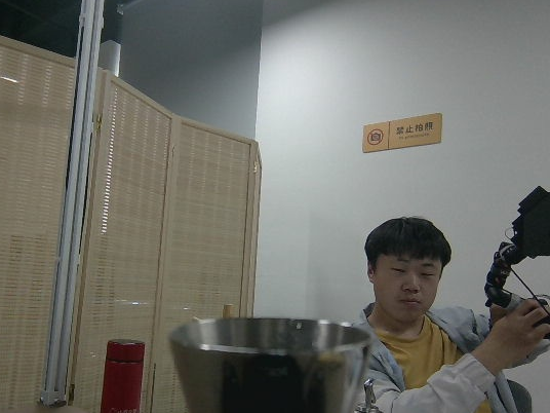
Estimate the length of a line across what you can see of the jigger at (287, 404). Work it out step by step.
True size ~ 8.5 cm
Edges: (187, 404), (353, 404)
Size in the image = 353 - 187 = 166 px
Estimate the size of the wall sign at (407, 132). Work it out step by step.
True size ~ 38.5 cm
Edges: (363, 139), (441, 127)
Size in the image = sqrt((441 - 363)**2 + (139 - 127)**2) = 79 px
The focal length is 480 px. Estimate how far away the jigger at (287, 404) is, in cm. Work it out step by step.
Depth = focal length * true size / size in the image = 480 * 8.5 / 166 = 24.6 cm
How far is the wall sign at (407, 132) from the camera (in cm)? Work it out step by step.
Depth = focal length * true size / size in the image = 480 * 38.5 / 79 = 233.9 cm
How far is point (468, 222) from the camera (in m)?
2.166
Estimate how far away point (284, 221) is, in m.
2.808
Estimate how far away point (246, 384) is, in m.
0.230
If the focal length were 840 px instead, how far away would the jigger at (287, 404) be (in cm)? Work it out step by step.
Depth = focal length * true size / size in the image = 840 * 8.5 / 166 = 43.0 cm
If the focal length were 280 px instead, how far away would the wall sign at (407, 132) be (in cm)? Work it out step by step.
Depth = focal length * true size / size in the image = 280 * 38.5 / 79 = 136.5 cm
